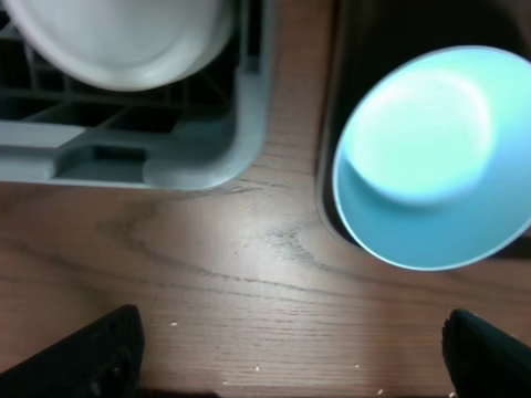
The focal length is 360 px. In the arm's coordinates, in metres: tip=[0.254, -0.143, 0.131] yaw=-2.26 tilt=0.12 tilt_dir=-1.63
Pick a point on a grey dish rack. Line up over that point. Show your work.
Grey dish rack: pixel (34, 127)
Spot straight below the gripper: (271, 168)
Error right in the picture ~ -0.096 m
Error up in the picture ~ 0.038 m
Picture right, in the arm's axes = (cos(yaw), sin(yaw)) = (cos(-2.26), sin(-2.26)) = (-0.636, -0.772)
Picture up, in the arm's axes = (-sin(yaw), cos(yaw)) = (0.772, -0.636)
Move = error right * picture right + error up * picture up = -0.096 * (-0.636, -0.772) + 0.038 * (0.772, -0.636) = (0.090, 0.050) m
New position = tip + move = (0.254, -0.143) + (0.090, 0.050) = (0.344, -0.093) m
Length of the move = sqrt(0.090**2 + 0.050**2) = 0.103 m
Lined up before moving (within 0.02 m)? 0.103 >= 0.02, so no
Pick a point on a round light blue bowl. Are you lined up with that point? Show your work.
Round light blue bowl: pixel (426, 237)
Spot straight below the gripper: (271, 168)
Error right in the picture ~ 0.095 m
Error up in the picture ~ -0.038 m
Picture right, in the arm's axes = (cos(yaw), sin(yaw)) = (cos(-2.26), sin(-2.26)) = (-0.636, -0.772)
Picture up, in the arm's axes = (-sin(yaw), cos(yaw)) = (0.772, -0.636)
Move = error right * picture right + error up * picture up = 0.095 * (-0.636, -0.772) + (-0.038) * (0.772, -0.636) = (-0.090, -0.049) m
New position = tip + move = (0.254, -0.143) + (-0.090, -0.049) = (0.164, -0.192) m
Length of the move = sqrt((-0.090)**2 + (-0.049)**2) = 0.102 m
Lined up (within 0.02 m)? 0.102 >= 0.02, so no
